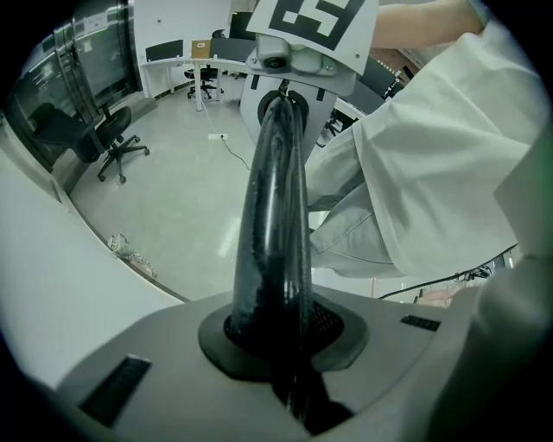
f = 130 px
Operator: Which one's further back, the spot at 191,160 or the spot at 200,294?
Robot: the spot at 191,160
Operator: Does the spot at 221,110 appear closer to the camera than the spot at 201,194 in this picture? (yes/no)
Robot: no
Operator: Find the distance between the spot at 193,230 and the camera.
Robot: 0.856 m
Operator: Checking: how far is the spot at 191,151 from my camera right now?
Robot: 1.076 m
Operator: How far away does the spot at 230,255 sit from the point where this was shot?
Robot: 0.878 m
